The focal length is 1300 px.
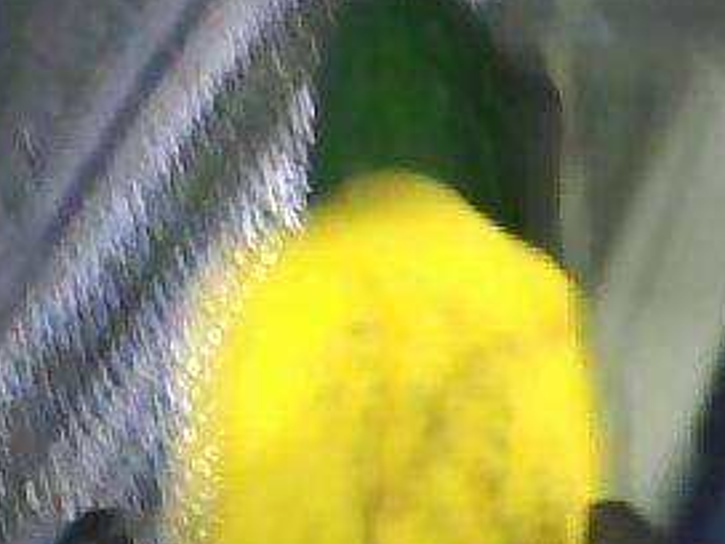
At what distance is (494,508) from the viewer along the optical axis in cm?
11.3

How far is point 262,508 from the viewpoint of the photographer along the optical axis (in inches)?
4.35

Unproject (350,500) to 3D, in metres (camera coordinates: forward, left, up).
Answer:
(0.111, 0.001, -0.019)

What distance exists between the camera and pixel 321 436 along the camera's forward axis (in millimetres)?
112

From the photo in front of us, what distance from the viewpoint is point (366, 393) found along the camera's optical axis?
0.113m

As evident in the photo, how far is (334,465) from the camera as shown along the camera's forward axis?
0.111 metres

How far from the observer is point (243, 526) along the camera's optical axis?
0.362ft

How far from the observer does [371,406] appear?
0.113m

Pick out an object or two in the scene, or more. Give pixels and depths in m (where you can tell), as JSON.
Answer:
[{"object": "lemon", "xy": [379, 532], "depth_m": 0.111}, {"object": "dark green cucumber", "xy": [419, 92]}]

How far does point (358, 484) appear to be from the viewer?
0.111 meters
